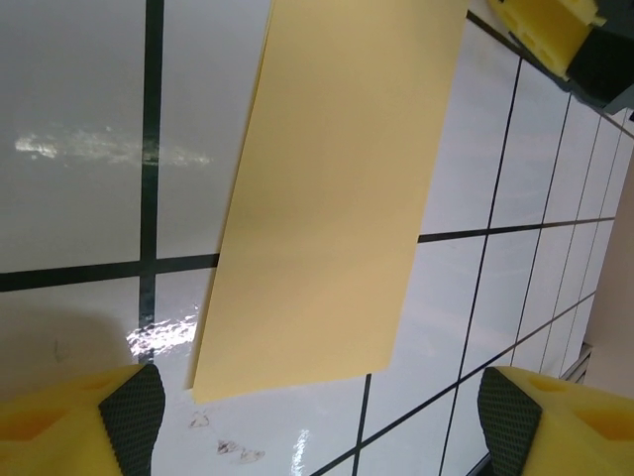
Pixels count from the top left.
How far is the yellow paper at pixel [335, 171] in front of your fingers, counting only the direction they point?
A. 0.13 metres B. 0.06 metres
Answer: B
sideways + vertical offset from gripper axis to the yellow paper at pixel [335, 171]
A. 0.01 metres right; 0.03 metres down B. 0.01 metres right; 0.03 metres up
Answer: B
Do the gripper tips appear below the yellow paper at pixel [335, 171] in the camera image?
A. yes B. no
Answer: A
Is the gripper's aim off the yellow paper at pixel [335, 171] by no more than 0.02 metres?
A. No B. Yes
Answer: A
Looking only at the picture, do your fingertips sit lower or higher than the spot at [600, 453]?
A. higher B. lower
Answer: A
